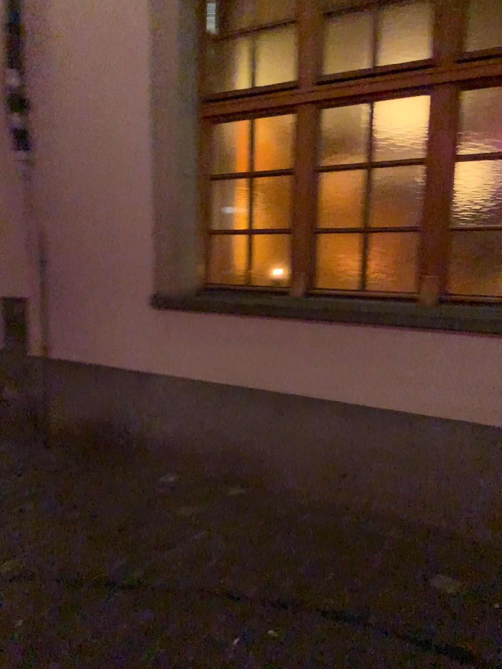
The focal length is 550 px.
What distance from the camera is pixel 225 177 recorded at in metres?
3.26

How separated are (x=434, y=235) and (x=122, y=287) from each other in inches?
73.8

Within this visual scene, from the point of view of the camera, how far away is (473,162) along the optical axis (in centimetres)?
258

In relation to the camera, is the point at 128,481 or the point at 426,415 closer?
the point at 426,415

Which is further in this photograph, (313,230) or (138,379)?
(138,379)

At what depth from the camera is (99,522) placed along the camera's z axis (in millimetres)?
2693

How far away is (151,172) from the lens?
10.2ft

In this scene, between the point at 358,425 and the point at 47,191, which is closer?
the point at 358,425

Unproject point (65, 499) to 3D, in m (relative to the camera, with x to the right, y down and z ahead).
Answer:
(-0.99, 0.93, 2.99)

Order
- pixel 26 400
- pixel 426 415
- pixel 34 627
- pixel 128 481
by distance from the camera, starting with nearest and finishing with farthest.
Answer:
1. pixel 34 627
2. pixel 426 415
3. pixel 128 481
4. pixel 26 400

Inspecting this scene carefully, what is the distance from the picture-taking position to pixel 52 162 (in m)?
3.43

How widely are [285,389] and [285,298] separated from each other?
0.49 meters

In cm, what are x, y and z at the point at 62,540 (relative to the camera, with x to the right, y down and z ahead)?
(-85, 98, 253)

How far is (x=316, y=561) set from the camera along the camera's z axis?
2.29 m

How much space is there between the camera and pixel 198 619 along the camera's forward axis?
1.94 m

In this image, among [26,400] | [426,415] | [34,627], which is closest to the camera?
[34,627]

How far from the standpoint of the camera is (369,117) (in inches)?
110

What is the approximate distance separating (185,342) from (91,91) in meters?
1.64

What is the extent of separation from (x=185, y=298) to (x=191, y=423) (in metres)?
0.73

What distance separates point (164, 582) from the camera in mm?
2166

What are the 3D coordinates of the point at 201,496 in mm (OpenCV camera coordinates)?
(-257, 895, 2928)

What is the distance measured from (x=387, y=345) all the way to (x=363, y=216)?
0.66m

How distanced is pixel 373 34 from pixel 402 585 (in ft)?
7.96
